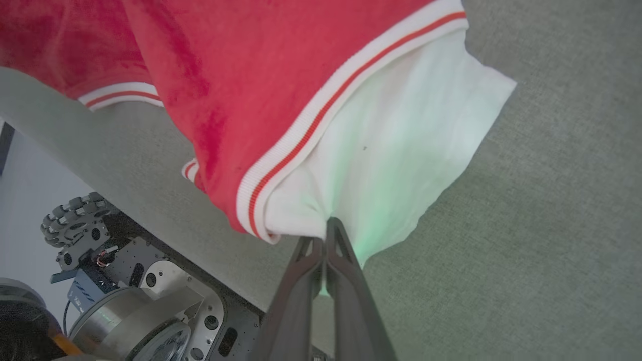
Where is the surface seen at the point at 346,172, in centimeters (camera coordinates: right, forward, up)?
(1.2, 11.1, 0.3)

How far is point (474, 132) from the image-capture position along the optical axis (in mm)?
127

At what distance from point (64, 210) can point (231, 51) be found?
0.46 metres

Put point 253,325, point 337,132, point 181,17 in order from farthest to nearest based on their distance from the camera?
1. point 253,325
2. point 181,17
3. point 337,132

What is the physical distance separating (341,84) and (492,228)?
129 mm

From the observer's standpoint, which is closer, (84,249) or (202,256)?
(202,256)

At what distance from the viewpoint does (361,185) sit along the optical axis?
0.11 metres

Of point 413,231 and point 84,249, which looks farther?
point 84,249

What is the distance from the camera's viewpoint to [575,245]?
0.14 m

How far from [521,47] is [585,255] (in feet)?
0.42

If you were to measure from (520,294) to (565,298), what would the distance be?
26 mm

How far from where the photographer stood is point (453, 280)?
0.531ft

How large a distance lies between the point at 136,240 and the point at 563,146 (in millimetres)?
535

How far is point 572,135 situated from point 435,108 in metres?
0.09

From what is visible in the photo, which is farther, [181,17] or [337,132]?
[181,17]

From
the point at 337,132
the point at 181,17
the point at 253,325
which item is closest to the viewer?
the point at 337,132

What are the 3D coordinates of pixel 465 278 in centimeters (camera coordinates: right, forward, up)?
(9.6, 16.0, -6.4)

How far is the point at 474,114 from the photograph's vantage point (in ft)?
0.41

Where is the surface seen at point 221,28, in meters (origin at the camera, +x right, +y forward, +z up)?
(-0.060, 0.151, 0.093)

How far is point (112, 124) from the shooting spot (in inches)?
8.59

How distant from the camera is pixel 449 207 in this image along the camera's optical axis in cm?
15.6

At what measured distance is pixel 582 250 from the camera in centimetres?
14.2

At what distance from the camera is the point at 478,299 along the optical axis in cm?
15.9
